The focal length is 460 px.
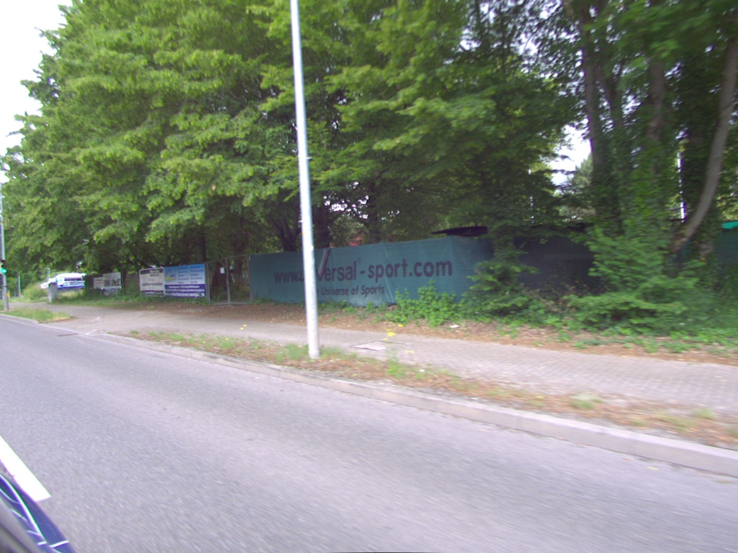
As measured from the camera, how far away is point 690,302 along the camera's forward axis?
752 cm

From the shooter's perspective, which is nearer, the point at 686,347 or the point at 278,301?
the point at 686,347

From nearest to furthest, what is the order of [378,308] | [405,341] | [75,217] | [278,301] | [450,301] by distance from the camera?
[405,341], [450,301], [378,308], [278,301], [75,217]

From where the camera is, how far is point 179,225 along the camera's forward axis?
12249 millimetres

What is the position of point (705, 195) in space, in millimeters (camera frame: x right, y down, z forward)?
(6250, -1457, 8304)

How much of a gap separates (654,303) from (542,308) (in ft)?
8.09

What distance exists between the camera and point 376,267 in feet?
44.8

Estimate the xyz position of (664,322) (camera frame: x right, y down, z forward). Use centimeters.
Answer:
(510, 78, 774)

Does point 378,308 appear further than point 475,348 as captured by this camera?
Yes

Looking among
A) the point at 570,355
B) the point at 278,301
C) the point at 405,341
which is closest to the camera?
the point at 570,355

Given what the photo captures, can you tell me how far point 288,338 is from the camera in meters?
10.5

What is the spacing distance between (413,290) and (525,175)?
431 cm

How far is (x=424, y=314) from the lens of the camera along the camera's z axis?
11342 mm

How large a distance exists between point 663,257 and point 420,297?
19.4 feet

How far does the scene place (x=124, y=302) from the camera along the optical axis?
2889cm

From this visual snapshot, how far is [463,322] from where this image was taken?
9670 millimetres

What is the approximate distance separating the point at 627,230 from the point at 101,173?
13069 mm

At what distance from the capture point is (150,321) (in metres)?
17.1

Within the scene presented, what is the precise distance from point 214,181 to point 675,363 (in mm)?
9822

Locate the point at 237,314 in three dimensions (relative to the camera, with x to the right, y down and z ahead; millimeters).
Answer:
(-4570, 1304, 16209)

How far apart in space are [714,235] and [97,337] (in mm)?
15842

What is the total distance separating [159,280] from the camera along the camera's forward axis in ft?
85.4
